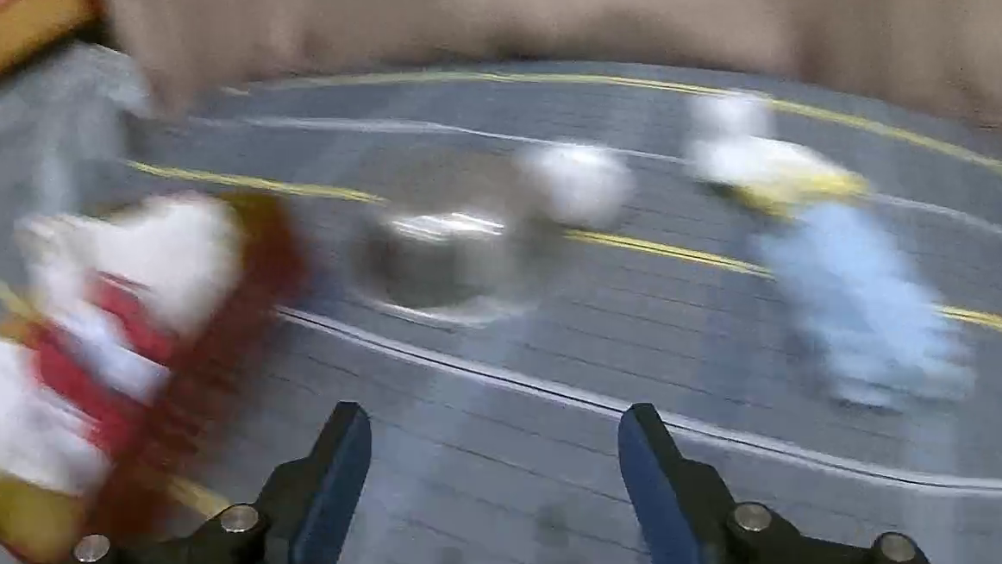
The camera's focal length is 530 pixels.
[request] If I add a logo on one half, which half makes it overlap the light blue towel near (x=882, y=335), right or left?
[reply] Right
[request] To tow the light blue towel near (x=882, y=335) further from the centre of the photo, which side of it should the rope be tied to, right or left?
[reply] Right
